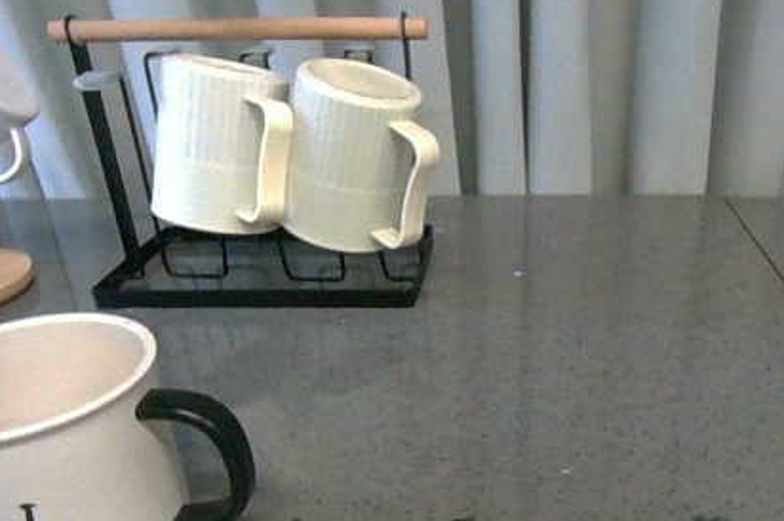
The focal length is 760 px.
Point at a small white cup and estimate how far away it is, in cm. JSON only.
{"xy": [223, 113], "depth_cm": 45.1}
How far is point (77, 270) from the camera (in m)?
0.60
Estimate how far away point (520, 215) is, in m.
0.69
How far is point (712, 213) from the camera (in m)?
0.69
